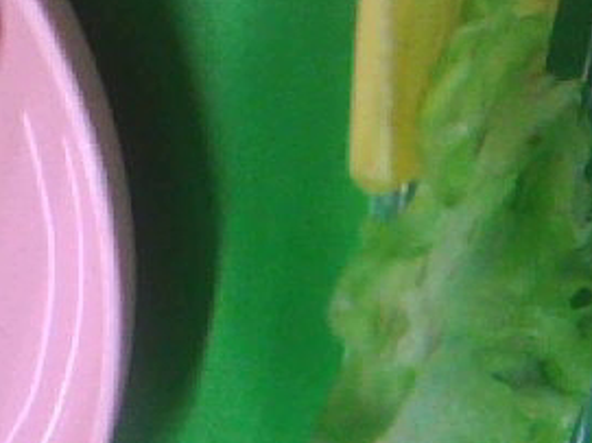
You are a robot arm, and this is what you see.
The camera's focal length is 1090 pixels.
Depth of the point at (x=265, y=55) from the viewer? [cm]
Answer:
about 19.2 cm
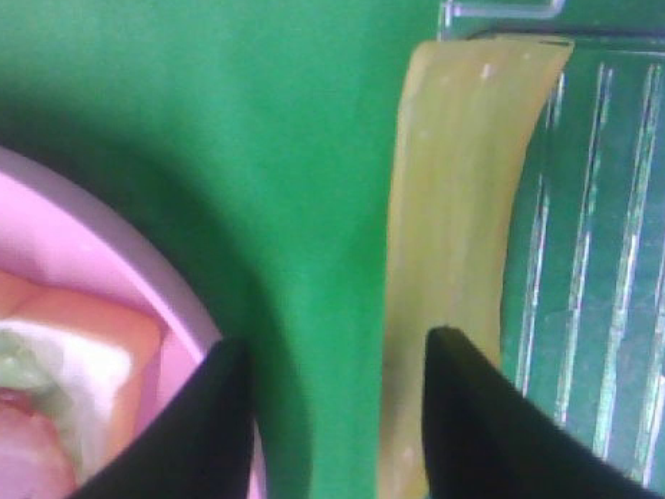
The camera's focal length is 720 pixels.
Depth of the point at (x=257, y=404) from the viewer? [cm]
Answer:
about 22.7 cm
